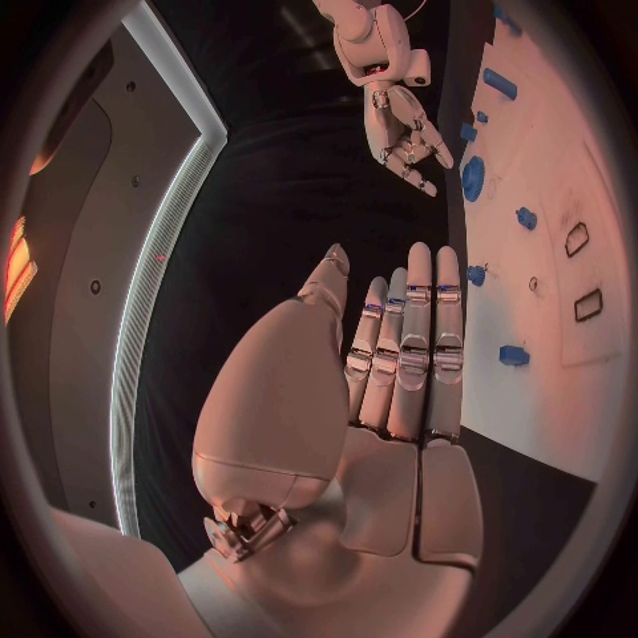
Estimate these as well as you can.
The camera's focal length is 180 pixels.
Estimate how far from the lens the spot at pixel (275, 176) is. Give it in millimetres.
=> 710 millimeters
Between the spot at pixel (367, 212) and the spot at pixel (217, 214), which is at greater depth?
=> the spot at pixel (217, 214)
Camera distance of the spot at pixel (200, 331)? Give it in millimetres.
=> 637 millimeters
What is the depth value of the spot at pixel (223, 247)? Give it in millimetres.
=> 688 millimeters
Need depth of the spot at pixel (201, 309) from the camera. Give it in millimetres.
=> 654 millimeters
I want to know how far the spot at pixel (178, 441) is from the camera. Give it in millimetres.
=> 567 millimeters
